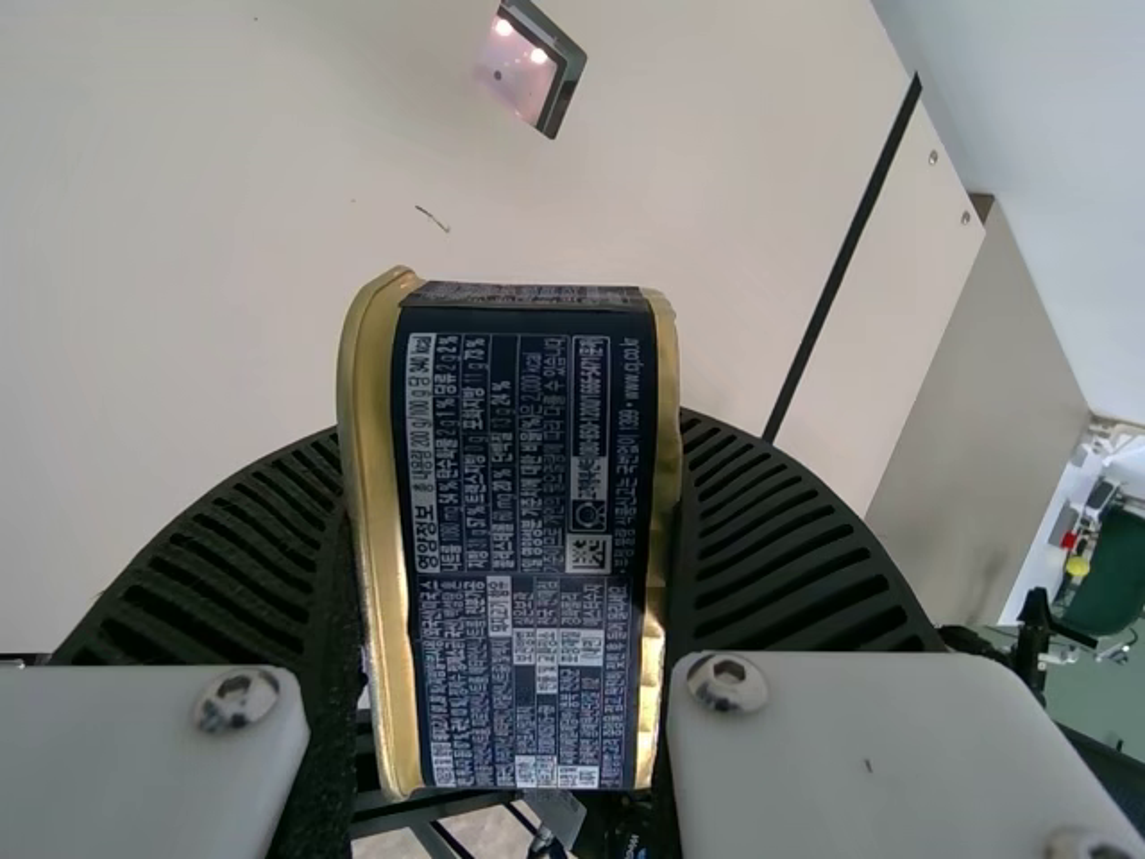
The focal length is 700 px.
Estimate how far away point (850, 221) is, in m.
0.614
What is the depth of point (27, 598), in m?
0.285
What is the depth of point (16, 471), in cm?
26.8
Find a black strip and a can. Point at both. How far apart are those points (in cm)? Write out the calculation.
Black strip: at (888, 153), depth ≈ 61.9 cm
Can: at (510, 412), depth ≈ 9.9 cm
Offset across the image ≈ 37.4 cm
Depth offset = 61.9 − 9.9 = 52.0 cm
Straight-line distance = √(offset across the image² + depth offset²) = √(37.4² + 52.0²) = 64.1 cm
